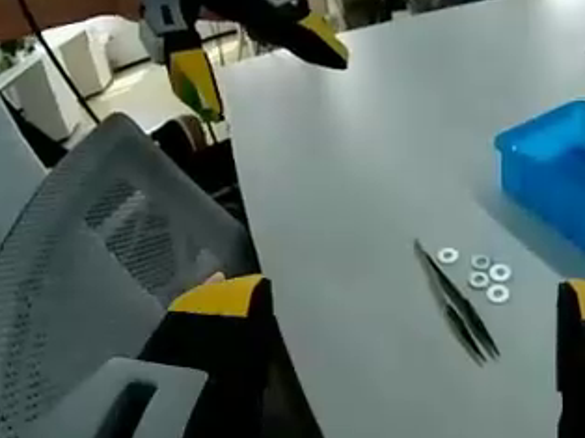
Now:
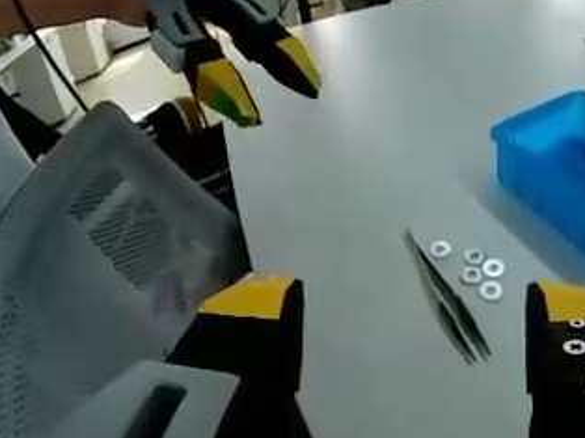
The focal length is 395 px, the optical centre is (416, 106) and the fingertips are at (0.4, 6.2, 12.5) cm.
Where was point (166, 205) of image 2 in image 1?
[178, 216]
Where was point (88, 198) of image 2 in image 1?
[102, 205]
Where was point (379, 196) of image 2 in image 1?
[386, 206]
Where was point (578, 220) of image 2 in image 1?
[583, 225]
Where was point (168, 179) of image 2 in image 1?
[180, 191]
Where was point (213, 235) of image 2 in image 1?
[223, 245]
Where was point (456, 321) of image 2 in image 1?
[466, 324]
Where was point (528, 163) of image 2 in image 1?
[532, 171]
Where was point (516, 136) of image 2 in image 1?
[520, 146]
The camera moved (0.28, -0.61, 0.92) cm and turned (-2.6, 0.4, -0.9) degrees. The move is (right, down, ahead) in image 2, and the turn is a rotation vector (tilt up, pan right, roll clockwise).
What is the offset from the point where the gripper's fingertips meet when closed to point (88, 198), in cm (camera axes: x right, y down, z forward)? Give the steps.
Match in image 1: (102, 205)
Lens distortion: too large to triangulate
Depth ~ 18.6 cm
Right of the camera ~ -21.4 cm
Down from the camera ~ 6.0 cm
From the fingertips = (right, down, depth) - fingertips = (-21.4, 6.0, 18.6) - (0.4, 6.2, 12.5) = (-21.8, -0.2, 6.1) cm
Between the fingers? no
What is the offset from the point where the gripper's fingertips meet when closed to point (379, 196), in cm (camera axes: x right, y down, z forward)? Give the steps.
Match in image 1: (386, 206)
Lens distortion: small
With the camera's turn undone = (386, 206) rotated by (2.6, -0.4, 0.9) degrees = (382, 187)
Disparity in y = 187 - 196 = -9 px, too small to triangulate
Depth ~ 34.1 cm
Right of the camera ~ -3.3 cm
Down from the camera ~ 7.9 cm
From the fingertips = (right, down, depth) - fingertips = (-3.3, 7.9, 34.1) - (0.4, 6.2, 12.5) = (-3.7, 1.7, 21.6) cm
Between the fingers? no
